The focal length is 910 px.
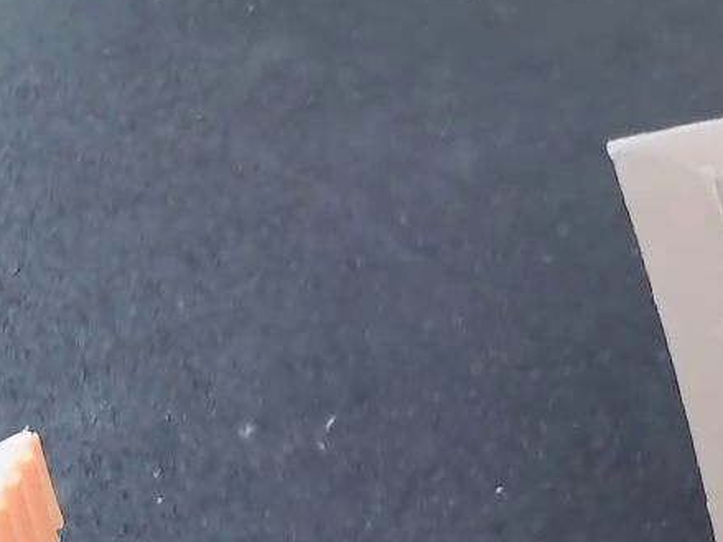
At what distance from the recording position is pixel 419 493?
0.889 ft

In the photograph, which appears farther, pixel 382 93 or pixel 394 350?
pixel 382 93

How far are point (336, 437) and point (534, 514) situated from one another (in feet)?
0.216

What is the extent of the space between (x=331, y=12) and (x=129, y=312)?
0.136 m

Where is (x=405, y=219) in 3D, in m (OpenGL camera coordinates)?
(0.015, 0.017, -0.303)

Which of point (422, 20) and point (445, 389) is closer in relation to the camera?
point (445, 389)

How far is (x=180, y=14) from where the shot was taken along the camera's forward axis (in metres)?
0.336

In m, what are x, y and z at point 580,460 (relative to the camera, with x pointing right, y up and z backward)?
(0.068, -0.059, -0.274)

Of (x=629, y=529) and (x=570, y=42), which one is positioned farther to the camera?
(x=570, y=42)

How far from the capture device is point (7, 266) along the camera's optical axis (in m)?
0.299

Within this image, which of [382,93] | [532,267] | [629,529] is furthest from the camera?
[382,93]

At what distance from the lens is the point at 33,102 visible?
0.323 meters

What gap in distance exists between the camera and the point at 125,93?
32.3cm

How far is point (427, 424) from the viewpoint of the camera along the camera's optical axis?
0.279 meters

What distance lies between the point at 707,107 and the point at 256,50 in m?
0.171

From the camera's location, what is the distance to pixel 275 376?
285mm

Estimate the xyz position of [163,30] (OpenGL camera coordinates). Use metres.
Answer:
(-0.077, 0.093, -0.333)

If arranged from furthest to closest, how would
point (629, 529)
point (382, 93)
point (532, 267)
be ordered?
point (382, 93) → point (532, 267) → point (629, 529)

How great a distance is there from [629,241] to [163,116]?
0.559 ft

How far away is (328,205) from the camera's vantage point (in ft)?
1.000

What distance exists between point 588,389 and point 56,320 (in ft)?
0.582

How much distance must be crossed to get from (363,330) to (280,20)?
0.414ft

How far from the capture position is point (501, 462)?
274 mm
